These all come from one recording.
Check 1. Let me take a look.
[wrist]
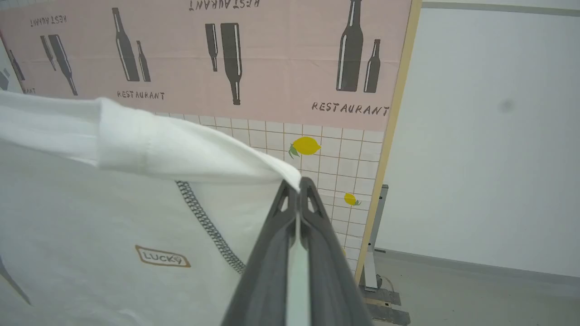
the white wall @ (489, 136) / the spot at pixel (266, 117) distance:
643 mm
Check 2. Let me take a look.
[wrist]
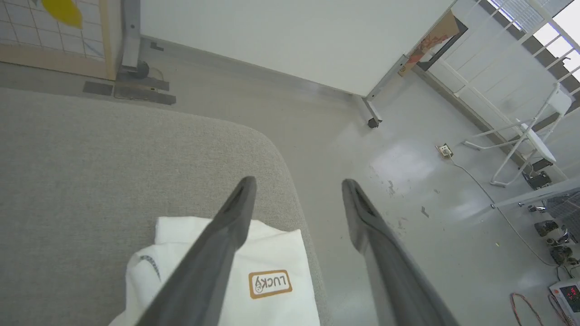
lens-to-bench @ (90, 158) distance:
230 mm
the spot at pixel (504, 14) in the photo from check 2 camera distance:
2220 mm
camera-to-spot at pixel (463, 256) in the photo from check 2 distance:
1101 mm
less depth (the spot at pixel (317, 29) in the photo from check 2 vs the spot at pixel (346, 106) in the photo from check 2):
The spot at pixel (317, 29) in the photo from check 2
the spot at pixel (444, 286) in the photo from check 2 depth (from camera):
917 mm
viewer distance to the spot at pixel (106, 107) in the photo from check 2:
277 mm
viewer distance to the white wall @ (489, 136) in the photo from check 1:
629 mm
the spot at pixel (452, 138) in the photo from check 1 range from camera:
657 mm
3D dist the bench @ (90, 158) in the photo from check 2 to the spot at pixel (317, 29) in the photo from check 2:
935 mm
